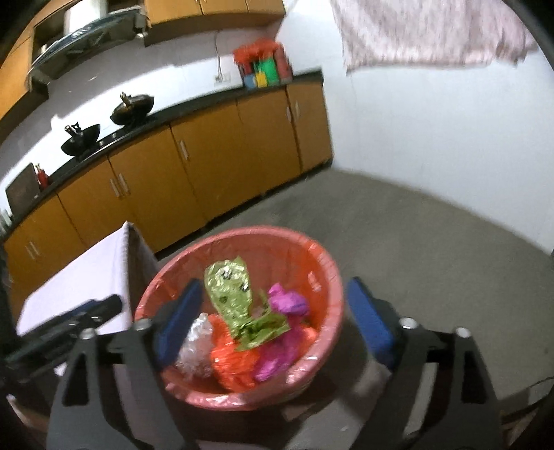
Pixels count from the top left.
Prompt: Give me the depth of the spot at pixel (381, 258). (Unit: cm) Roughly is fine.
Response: Roughly 83 cm from the viewpoint.

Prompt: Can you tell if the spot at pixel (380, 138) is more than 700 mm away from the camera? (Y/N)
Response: Y

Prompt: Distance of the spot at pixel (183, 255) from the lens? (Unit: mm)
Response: Approximately 326 mm.

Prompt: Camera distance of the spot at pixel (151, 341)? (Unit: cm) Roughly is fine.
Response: 7 cm.

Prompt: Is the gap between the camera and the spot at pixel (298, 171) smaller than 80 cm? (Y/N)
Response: N

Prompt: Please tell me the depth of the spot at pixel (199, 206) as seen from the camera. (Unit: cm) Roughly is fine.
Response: 121 cm from the camera.

